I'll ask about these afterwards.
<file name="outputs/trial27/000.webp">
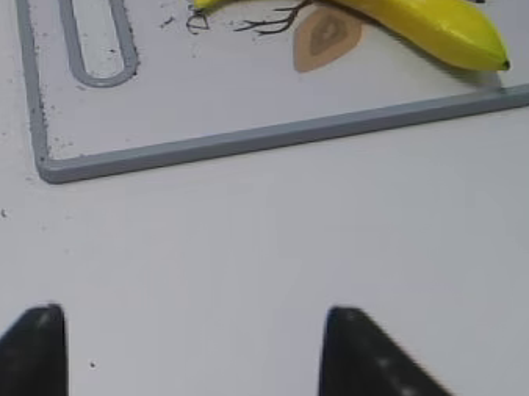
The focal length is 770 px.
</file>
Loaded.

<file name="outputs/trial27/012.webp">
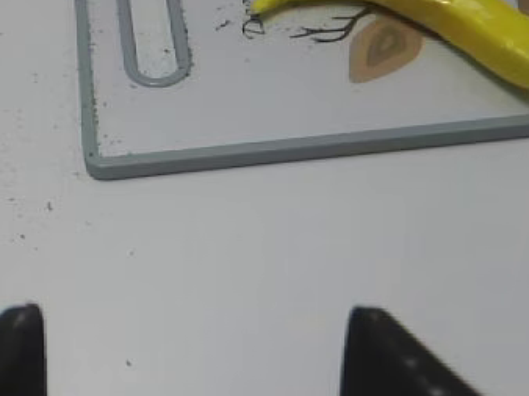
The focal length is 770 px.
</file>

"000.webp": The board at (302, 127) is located 32 centimeters from the end effector's fingertips.
